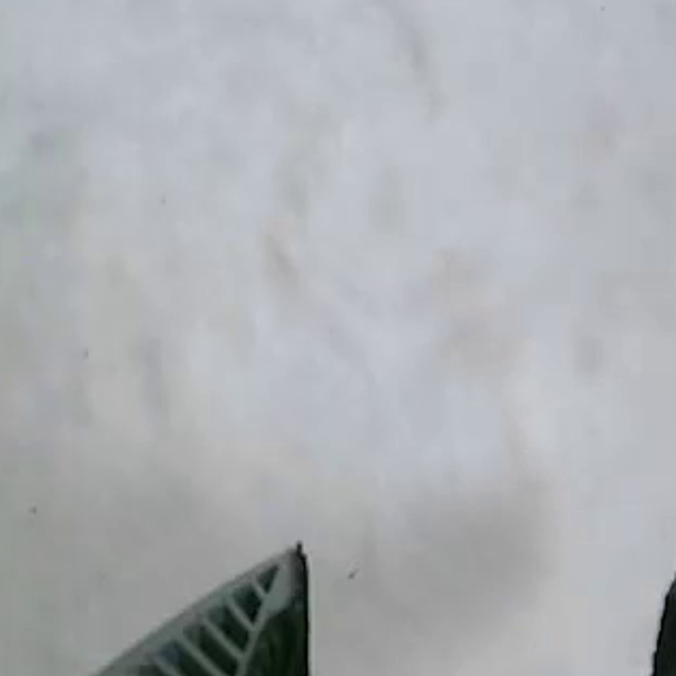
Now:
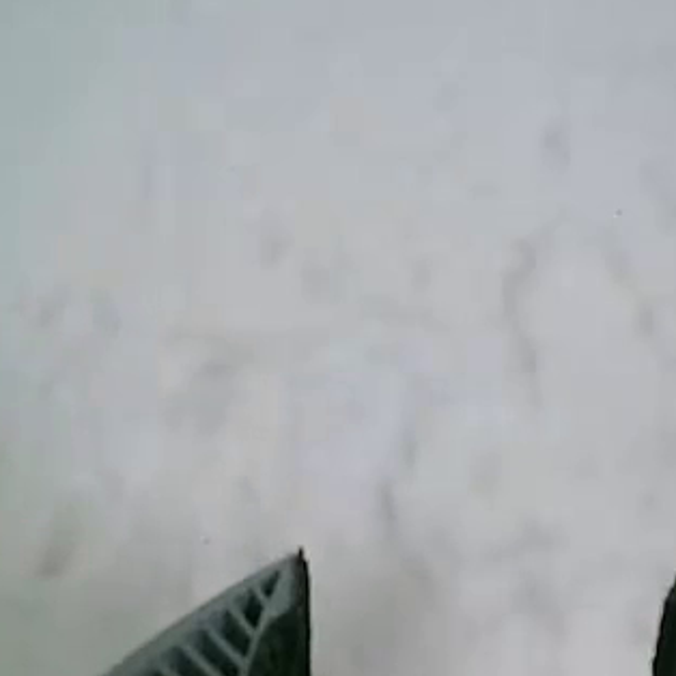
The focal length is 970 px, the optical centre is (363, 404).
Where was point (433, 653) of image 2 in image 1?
[364, 421]
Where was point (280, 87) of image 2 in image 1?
out of view
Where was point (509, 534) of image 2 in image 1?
[425, 271]
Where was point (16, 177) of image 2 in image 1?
out of view
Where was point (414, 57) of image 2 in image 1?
out of view
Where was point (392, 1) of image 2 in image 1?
out of view
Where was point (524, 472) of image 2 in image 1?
[431, 192]
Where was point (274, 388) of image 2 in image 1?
[121, 147]
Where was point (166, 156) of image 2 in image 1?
out of view
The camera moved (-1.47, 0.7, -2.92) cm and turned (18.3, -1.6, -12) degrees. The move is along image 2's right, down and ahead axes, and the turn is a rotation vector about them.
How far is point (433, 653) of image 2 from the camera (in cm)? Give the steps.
In image 1: (364, 421)
Lens distortion: small
Corrected for the turn = (364, 421) rotated by (-18.3, 1.6, 12) degrees = (354, 744)
Disparity in y = 744 - 653 = 91 px
Pixels from centre = 744 - 404 = 340 px
Depth = (focal length · move down - pixels from centre · move ahead) / disparity = (970 · 0.7 - 340 · (-2.92)) / 91 = (679 - (-992.8)) / 91 = 1671.8 / 91 = 18.4 cm
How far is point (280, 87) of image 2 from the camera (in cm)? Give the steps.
In image 1: out of view, so can't triangulate
Depth ≈ 25.9 cm
